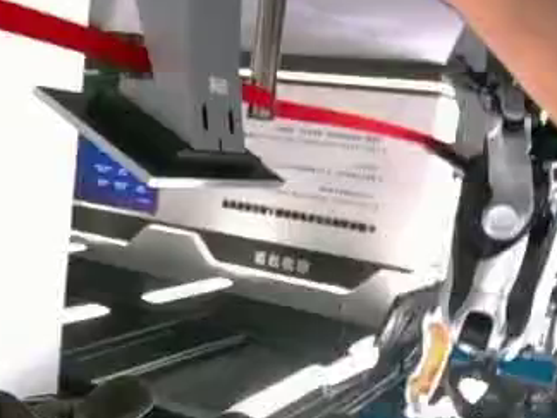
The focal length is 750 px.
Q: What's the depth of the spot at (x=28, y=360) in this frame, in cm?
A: 384.8 cm
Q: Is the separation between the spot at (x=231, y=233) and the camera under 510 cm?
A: no
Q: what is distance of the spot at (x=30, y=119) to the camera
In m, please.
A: 3.629 m
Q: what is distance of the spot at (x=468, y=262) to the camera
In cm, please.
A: 188.7 cm
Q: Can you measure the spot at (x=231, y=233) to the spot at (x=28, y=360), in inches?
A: 196.6 in
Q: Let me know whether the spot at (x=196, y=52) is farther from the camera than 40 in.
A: yes
